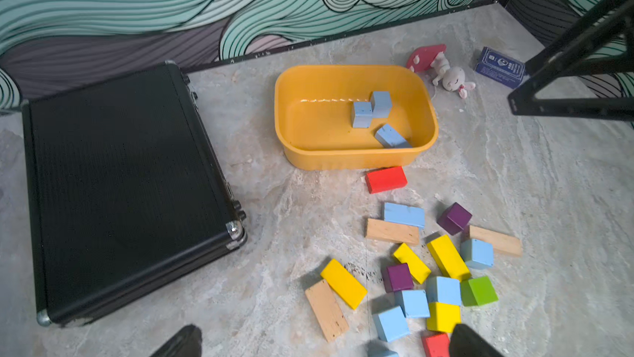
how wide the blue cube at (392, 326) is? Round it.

4 centimeters.

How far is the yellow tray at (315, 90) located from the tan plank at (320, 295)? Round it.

32 centimeters.

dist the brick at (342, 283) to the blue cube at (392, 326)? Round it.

7 centimeters.

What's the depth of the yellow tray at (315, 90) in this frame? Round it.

44 centimeters.

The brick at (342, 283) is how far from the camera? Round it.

33 centimeters.

